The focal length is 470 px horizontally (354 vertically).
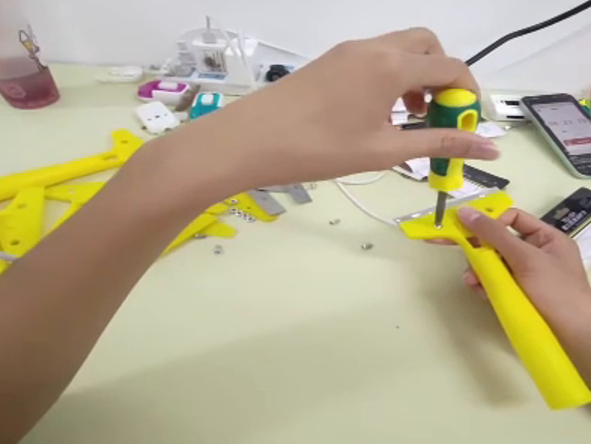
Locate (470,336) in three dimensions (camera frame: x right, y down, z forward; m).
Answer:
(0.137, 0.115, 0.375)

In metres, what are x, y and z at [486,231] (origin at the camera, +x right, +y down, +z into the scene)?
(0.143, 0.009, 0.343)

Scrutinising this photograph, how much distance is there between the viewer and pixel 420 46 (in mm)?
229

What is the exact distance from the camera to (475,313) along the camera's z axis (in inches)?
15.30

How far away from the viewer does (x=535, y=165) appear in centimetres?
50.8

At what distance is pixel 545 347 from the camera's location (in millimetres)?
306

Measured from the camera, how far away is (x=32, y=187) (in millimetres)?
464

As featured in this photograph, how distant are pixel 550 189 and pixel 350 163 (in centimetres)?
36.4

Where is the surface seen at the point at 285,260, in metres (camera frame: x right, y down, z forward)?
(-0.005, 0.041, 0.424)

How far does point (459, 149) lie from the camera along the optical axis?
0.237 meters

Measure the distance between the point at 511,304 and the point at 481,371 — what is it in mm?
78

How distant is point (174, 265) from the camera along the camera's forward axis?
426mm

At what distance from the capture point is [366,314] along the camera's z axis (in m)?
0.388

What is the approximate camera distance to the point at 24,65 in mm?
529
